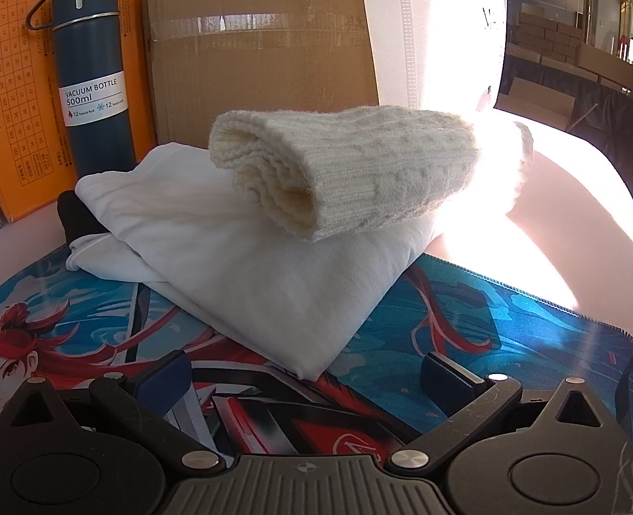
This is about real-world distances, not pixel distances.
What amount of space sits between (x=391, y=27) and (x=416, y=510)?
404mm

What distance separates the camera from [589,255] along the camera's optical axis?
0.231 m

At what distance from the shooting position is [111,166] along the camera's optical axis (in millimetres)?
288

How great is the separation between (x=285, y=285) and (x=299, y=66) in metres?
0.344

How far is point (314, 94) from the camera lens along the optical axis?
436 millimetres

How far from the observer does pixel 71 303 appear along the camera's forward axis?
0.584 ft

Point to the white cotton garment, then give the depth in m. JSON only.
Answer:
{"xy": [268, 287], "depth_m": 0.168}

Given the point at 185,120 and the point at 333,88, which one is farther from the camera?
the point at 333,88

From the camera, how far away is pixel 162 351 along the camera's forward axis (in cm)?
15.5

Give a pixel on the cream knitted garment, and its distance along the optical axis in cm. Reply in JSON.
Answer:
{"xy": [364, 168], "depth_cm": 14.2}

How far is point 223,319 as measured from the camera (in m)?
0.162

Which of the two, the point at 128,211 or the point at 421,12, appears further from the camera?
the point at 421,12

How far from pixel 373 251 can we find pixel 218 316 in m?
0.085

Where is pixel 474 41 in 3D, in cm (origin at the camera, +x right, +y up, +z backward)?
(19.2, 26.1, -34.0)

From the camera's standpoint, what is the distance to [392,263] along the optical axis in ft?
0.611

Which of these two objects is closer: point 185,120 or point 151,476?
point 151,476

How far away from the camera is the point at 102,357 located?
0.488 feet

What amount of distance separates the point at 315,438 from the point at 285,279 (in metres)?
0.077

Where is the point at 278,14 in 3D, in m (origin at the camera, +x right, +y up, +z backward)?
(-0.041, 0.287, -0.348)

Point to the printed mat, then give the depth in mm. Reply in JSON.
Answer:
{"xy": [483, 335], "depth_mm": 168}
